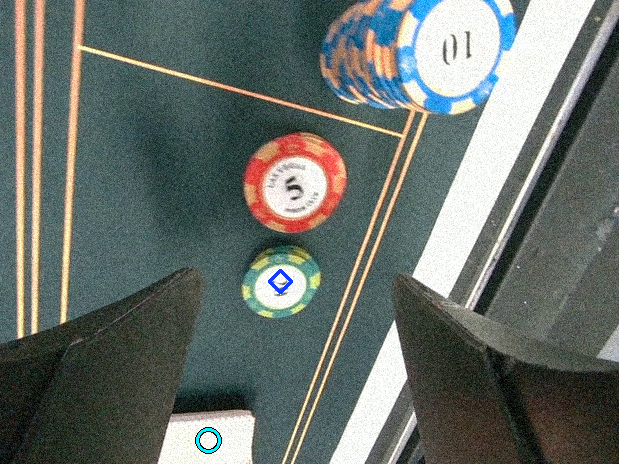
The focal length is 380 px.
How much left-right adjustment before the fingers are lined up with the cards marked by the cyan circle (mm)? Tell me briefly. Should be 55 millimetres left.
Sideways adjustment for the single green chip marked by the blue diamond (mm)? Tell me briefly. 9 millimetres left, approximately.
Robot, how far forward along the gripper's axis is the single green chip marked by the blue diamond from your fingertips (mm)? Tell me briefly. Roughly 27 millimetres ahead of the tips.
